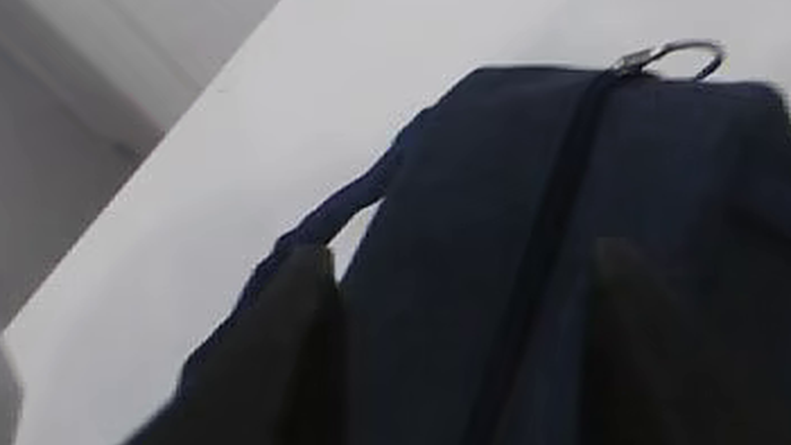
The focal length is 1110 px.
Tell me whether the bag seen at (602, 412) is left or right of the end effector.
right

